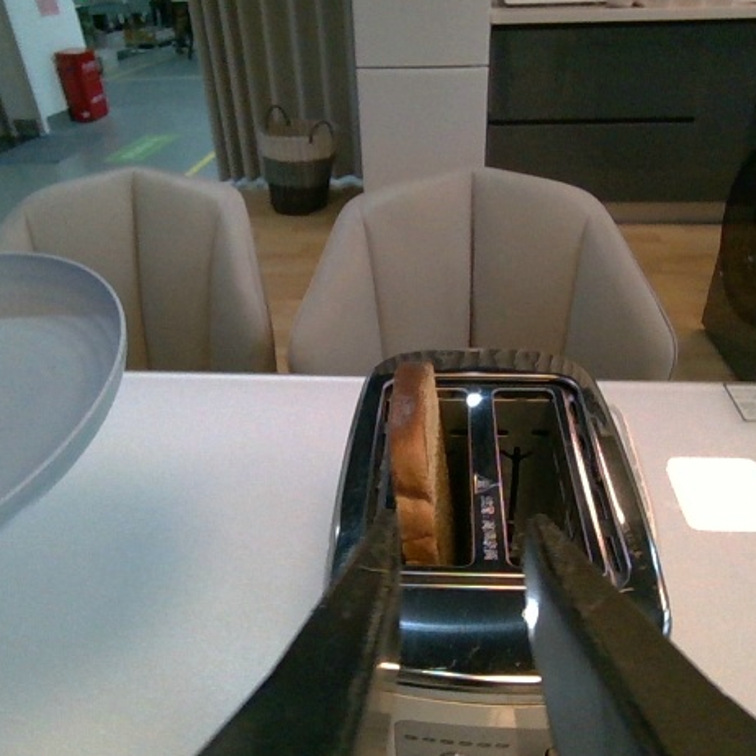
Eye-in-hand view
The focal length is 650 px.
(1) Check the distance from my fingertips to the silver toaster near (490,531).
Solution: 22.0 cm
(2) Check the distance from my fingertips to the bread near (419,463).
Solution: 21.1 cm
